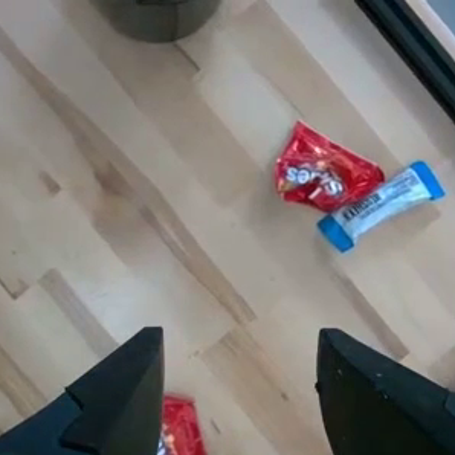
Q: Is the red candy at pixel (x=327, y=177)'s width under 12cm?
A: yes
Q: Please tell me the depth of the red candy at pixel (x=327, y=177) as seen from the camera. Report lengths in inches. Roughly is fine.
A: about 15in
